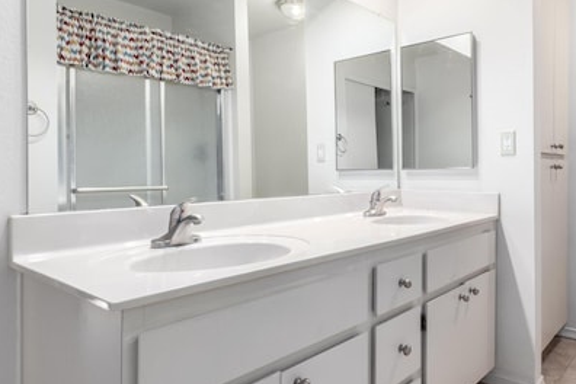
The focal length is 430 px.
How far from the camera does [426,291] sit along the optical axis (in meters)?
1.41

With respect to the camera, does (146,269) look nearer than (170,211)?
Yes

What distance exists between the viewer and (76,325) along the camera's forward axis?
0.90 m

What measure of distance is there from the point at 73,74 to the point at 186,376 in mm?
840

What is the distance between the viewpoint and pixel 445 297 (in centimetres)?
150

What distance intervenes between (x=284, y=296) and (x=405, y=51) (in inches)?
66.0

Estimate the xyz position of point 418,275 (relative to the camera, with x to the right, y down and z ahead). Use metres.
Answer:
(0.43, 0.27, 1.37)

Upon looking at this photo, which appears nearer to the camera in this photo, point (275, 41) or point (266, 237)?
point (266, 237)

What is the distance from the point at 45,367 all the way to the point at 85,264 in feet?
0.73

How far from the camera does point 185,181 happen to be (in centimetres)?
142

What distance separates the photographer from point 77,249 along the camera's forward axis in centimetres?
118

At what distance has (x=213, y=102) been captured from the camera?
1.52 m

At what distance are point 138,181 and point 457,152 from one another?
55.9 inches

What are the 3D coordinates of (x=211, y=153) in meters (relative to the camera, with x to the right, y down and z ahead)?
(-0.25, -0.13, 1.50)

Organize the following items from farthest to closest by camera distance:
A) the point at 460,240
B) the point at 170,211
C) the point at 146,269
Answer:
1. the point at 460,240
2. the point at 170,211
3. the point at 146,269

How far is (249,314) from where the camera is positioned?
92 cm

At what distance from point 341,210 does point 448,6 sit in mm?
1151

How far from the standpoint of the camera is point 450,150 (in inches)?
79.3

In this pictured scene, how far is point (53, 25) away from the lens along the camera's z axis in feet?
3.87

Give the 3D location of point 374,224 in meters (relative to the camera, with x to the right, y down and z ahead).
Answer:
(0.35, 0.13, 1.66)

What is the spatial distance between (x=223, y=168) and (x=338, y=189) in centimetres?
64

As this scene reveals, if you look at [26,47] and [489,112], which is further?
[489,112]

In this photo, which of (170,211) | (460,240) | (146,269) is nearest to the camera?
(146,269)
